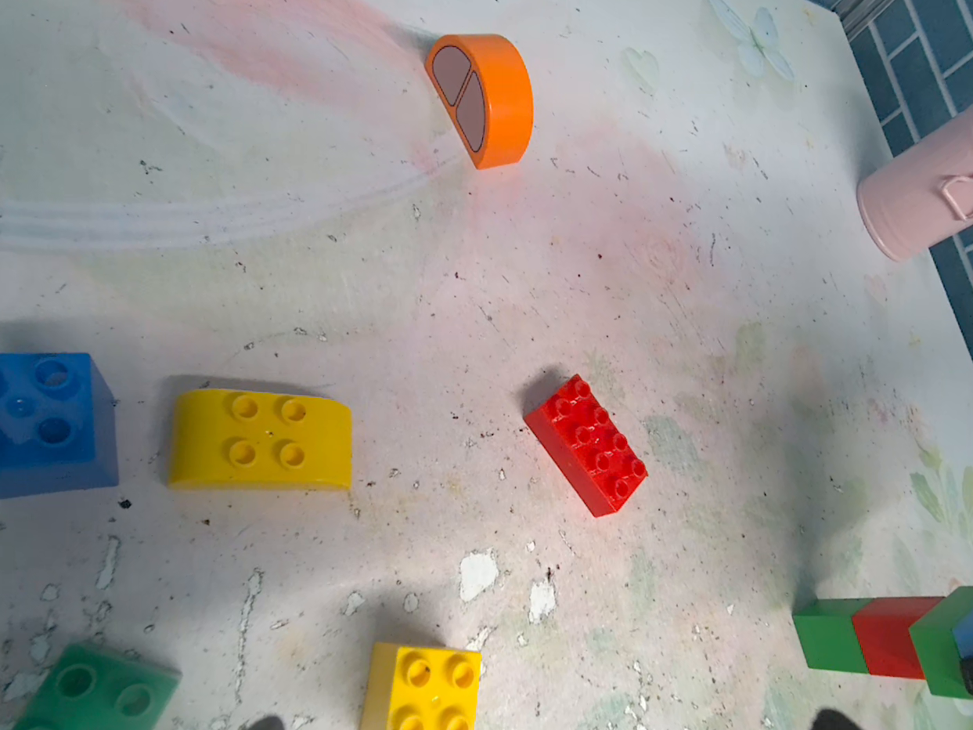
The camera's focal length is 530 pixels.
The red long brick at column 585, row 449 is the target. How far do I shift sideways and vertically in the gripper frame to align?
19mm right, 44mm down

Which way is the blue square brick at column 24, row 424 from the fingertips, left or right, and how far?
148mm left

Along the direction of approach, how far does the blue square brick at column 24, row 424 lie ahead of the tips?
70mm

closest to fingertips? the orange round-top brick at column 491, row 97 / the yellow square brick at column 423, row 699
the yellow square brick

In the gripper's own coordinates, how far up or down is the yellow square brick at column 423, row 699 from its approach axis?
73mm down

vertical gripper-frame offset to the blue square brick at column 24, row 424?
21mm up

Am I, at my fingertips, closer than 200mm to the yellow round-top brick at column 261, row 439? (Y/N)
Y

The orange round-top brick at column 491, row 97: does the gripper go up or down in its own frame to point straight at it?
up

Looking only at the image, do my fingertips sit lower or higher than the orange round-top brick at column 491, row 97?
lower

